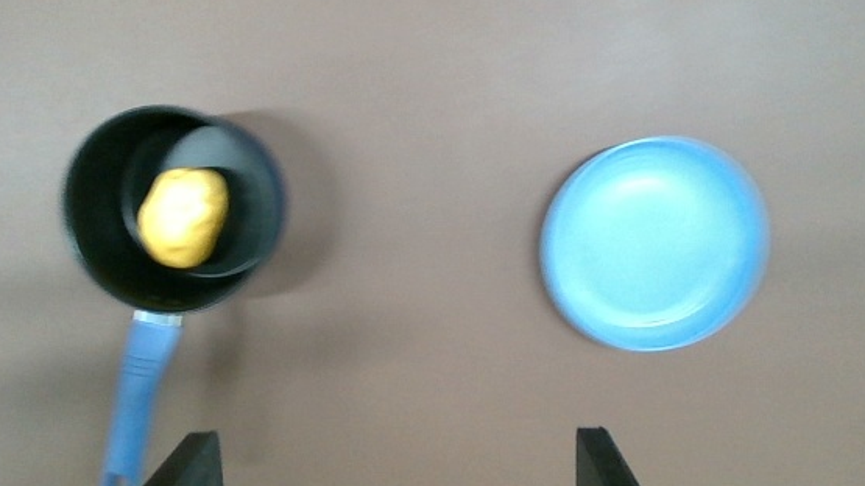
the potato at (183,209) side relative to gripper (left/right): Left.
the potato at (183,209) forward offset from fingertips along the tool axis: 14.0 inches.
required vertical TCP shift to the potato at (183,209), wrist frame: 1.1 inches up.
